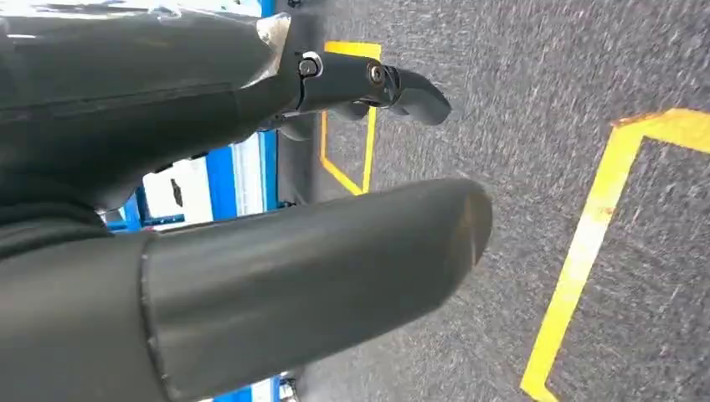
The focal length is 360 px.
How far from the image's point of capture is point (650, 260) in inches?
17.87

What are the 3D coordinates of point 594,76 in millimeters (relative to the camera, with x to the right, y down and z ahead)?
(320, -173, 485)

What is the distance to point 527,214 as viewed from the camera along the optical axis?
1.974 ft

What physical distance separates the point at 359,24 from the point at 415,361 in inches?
36.05

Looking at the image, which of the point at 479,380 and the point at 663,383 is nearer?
the point at 663,383

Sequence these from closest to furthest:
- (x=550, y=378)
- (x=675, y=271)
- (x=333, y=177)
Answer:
(x=675, y=271) < (x=550, y=378) < (x=333, y=177)

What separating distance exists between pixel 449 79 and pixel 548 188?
0.300 meters

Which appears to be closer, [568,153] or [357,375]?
[568,153]

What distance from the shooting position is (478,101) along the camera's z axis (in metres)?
0.662

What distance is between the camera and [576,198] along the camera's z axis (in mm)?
528

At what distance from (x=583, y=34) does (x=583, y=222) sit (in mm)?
264

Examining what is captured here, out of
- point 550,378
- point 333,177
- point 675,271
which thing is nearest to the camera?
point 675,271

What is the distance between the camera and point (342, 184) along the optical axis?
3.883ft

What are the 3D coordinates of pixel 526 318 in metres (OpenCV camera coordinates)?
(0.291, 0.204, 0.629)

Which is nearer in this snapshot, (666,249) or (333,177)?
(666,249)

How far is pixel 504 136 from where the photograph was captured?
0.623 meters

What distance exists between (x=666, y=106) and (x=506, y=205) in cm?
26.6

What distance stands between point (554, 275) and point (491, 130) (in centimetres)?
27.1

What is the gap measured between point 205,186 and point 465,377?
1.147m

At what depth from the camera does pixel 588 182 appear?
1.675 ft

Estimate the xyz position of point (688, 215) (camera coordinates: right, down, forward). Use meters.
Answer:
(0.384, 0.015, 0.416)

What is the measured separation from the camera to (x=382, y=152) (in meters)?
0.956

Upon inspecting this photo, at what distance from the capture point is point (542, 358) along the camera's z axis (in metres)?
0.609
